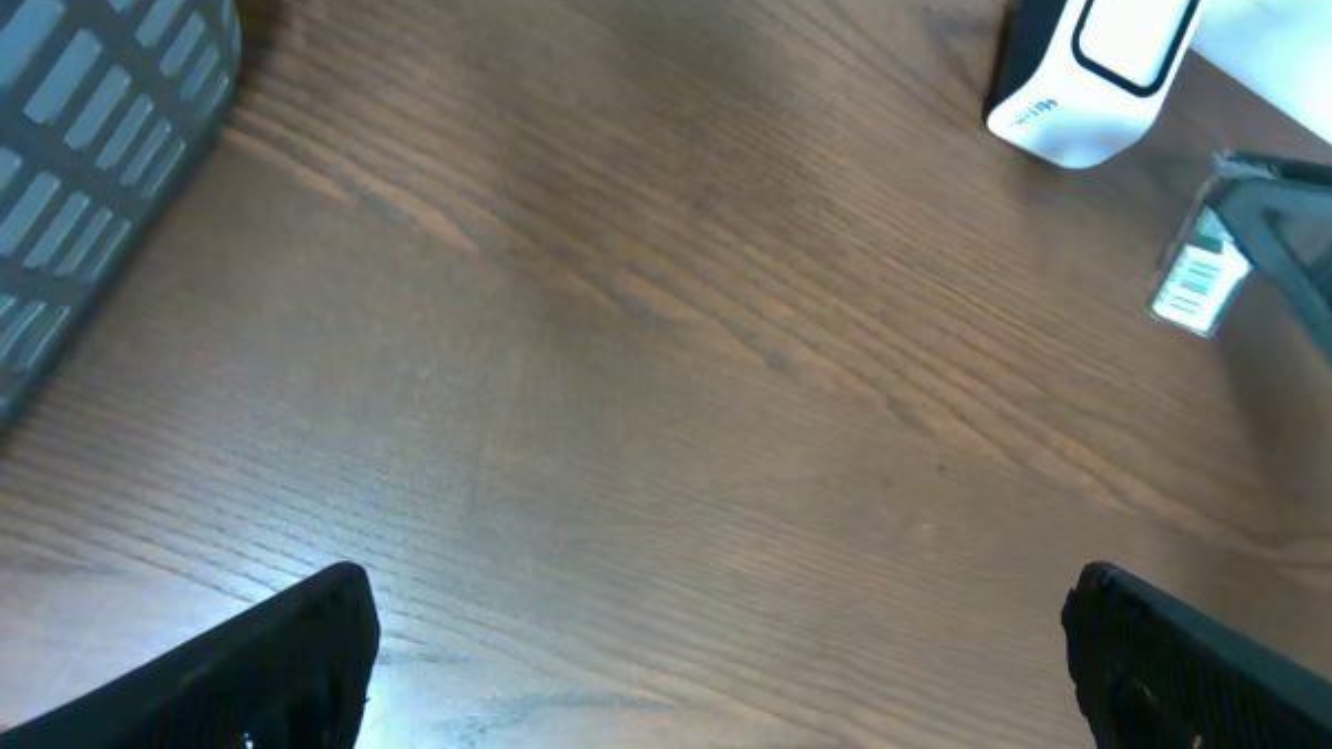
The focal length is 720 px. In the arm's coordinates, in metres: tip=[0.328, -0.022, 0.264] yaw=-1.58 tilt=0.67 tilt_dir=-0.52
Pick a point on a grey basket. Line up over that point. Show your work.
Grey basket: pixel (120, 29)
Where the gripper would land: (508, 479)
Offset right in the image ≈ -0.124 m
Offset up in the image ≈ 0.135 m
Image right, in the arm's axes = (cos(yaw), sin(yaw)) = (cos(-1.58), sin(-1.58)) = (-0.009, -1.000)
Image up, in the arm's axes = (-sin(yaw), cos(yaw)) = (1.000, -0.009)
Move = offset right · image right + offset up · image up = -0.124 · (-0.009, -1.000) + 0.135 · (1.000, -0.009) = (0.136, 0.123) m
Target = tip + move = (0.328, -0.022) + (0.136, 0.123) = (0.464, 0.101) m
Length of the move = √(0.136² + 0.123²) = 0.183 m
Lined up before the move (within 0.02 m)? 0.183 ≥ 0.02, so no
